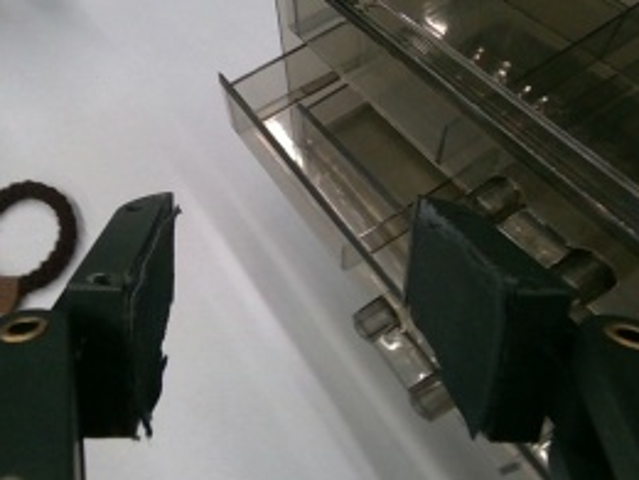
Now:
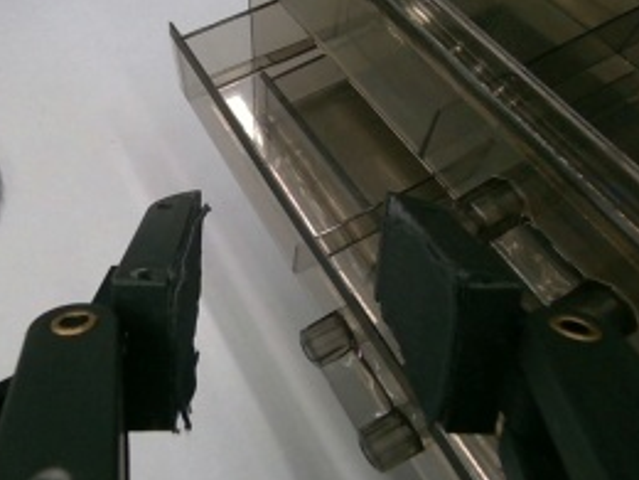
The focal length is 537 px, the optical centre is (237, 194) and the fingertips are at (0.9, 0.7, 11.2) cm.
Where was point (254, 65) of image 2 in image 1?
[290, 98]
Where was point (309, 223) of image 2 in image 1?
[351, 227]
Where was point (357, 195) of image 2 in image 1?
[390, 200]
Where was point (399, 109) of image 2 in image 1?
[414, 125]
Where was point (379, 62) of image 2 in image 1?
[394, 85]
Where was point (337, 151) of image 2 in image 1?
[369, 163]
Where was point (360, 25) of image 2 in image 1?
[374, 57]
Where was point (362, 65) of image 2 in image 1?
[380, 88]
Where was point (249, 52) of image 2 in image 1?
[285, 88]
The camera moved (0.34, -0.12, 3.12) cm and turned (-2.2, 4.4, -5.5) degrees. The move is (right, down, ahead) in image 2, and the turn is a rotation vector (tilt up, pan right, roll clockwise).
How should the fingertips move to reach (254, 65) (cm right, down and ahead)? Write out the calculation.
Same point in image 1: (290, 98)
Lens distortion: small
Corrected for the turn = (290, 98) rotated by (2.2, -4.4, 5.5) degrees = (259, 81)
Shift in y = 81 - 65 = 16 px
Pixels from centre = 81 - 194 = -113 px
Depth = (focal length * move down - pixels from centre * move ahead) / shift = (537 * (-0.12) - (-113) * 3.12) / 16 = (-64.44 - (-352.56)) / 16 = 288.12 / 16 = 18.0 cm
Right of the camera = (x - centre x) * depth / focal length = (254 - 237) * 18.0 / 537 = 0.6 cm
Down from the camera = (y - centre y) * depth / focal length = (65 - 194) * 18.0 / 537 = -4.3 cm
Offset = (right, down, depth) - fingertips = (0.6, -4.3, 18.0) - (0.9, 0.7, 11.2) = (-0.3, -5.0, 6.8) cm
If I closed now, would that point be between the fingertips? no
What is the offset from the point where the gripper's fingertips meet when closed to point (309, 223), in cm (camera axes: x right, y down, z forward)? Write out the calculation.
Same point in image 1: (351, 227)
Lens distortion: small
Corrected for the turn = (351, 227) rotated by (2.2, -4.4, 5.5) degrees = (306, 215)
Shift in y = 215 - 223 = -8 px, too small to triangulate
Depth by eye ~ 12.8 cm
Right of the camera = (x - centre x) * depth / focal length = (309 - 237) * 12.8 / 537 = 1.7 cm
Down from the camera = (y - centre y) * depth / focal length = (223 - 194) * 12.8 / 537 = 0.7 cm
Offset = (right, down, depth) - fingertips = (1.7, 0.7, 12.8) - (0.9, 0.7, 11.2) = (0.8, 0.0, 1.6) cm
If I closed now, would that point be between the fingertips? maybe
